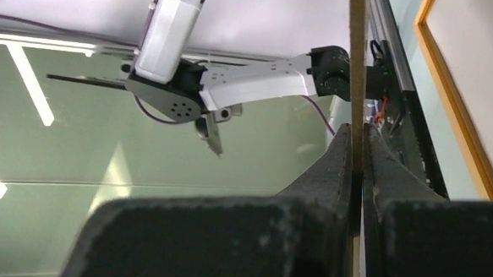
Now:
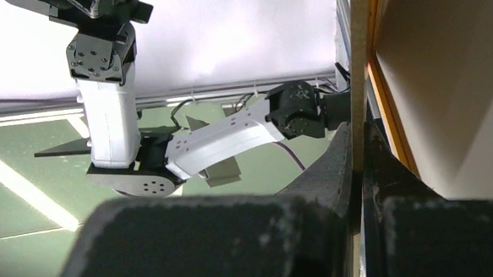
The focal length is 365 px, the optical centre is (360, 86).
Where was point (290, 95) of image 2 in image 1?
[333, 57]
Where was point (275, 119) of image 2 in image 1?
[315, 73]
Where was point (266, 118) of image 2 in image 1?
[308, 71]
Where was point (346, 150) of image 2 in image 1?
on the gripper
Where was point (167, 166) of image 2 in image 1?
[201, 93]
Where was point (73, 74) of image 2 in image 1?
out of view
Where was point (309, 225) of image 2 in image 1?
on the gripper
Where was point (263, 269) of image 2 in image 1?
on the gripper
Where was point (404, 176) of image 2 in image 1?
on the gripper
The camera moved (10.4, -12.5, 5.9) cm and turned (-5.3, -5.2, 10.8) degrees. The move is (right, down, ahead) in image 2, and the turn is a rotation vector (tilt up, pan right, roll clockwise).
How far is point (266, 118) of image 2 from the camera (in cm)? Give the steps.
Same point in image 1: (308, 71)
Lens distortion: small
Corrected for the turn = (308, 71) rotated by (5.3, 5.2, -10.8) degrees = (336, 44)
Shift in y = 44 - 118 = -74 px
Pixels from centre = 44 - 86 = -42 px
Depth = (focal length * move down - pixels from centre * move ahead) / shift = (365 * (-12.5) - (-42) * 5.9) / (-74) = (-4562.5 - (-247.8)) / (-74) = -4314.7 / (-74) = 58.3 cm
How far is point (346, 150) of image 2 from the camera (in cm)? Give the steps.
Same point in image 1: it moves with the camera, so can't triangulate
Depth by eye: about 10.7 cm
